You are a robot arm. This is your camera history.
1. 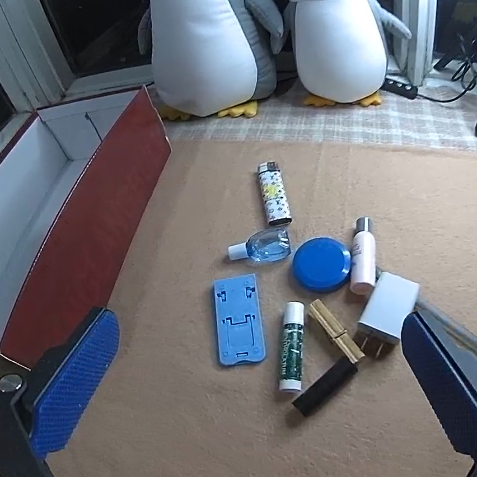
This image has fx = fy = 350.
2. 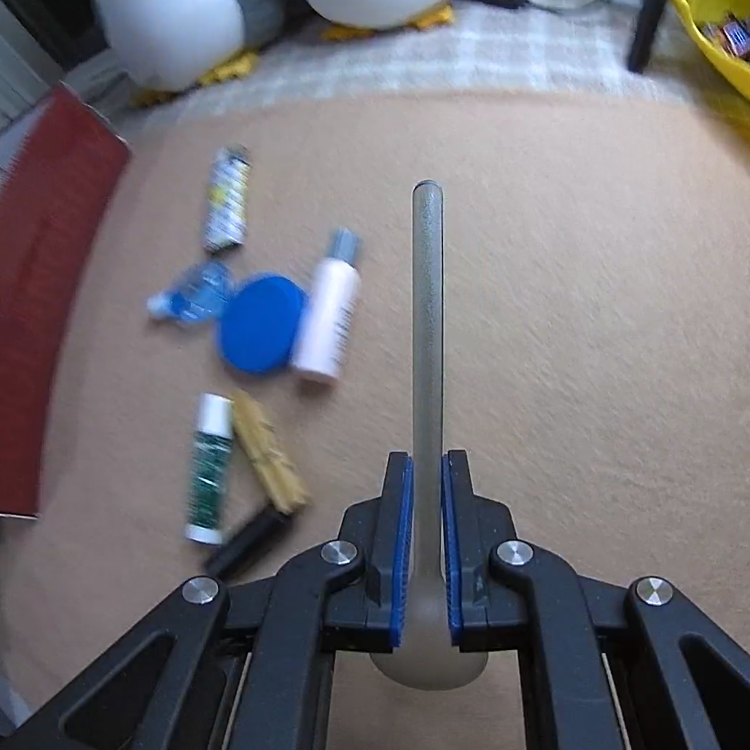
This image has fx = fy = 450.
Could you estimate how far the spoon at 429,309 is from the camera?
124 mm

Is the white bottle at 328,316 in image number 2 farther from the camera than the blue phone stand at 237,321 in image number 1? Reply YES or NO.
NO

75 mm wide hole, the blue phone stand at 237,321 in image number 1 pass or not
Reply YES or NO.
YES

